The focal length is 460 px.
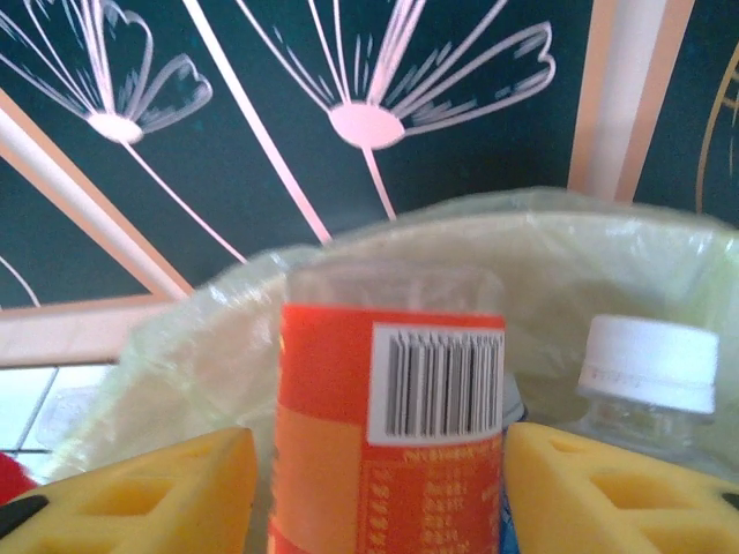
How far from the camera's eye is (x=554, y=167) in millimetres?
278

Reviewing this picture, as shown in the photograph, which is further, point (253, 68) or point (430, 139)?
point (430, 139)

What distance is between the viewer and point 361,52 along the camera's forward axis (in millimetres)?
225

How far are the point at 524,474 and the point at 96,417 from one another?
0.116m

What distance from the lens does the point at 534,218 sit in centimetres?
13.7

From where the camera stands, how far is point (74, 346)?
51.3 centimetres

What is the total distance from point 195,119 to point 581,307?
0.227 m

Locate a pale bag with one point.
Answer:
[647,266]

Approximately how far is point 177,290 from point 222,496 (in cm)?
36.5

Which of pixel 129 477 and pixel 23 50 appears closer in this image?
pixel 129 477

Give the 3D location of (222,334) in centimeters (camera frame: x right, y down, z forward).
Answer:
(-4.4, 1.6, 13.6)

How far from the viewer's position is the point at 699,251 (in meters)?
0.129

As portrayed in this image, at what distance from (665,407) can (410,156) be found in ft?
0.651

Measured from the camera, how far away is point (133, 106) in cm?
25.6

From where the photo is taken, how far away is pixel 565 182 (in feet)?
0.941

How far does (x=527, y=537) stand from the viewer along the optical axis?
82 mm

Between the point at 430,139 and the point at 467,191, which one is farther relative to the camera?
the point at 467,191

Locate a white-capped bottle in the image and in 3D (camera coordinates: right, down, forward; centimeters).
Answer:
(647, 368), at (7.4, 2.3, 12.0)

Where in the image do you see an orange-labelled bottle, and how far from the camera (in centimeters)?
(388, 391), 8.1 centimeters

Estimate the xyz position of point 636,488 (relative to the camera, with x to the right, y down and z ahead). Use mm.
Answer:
(41, 32, 70)
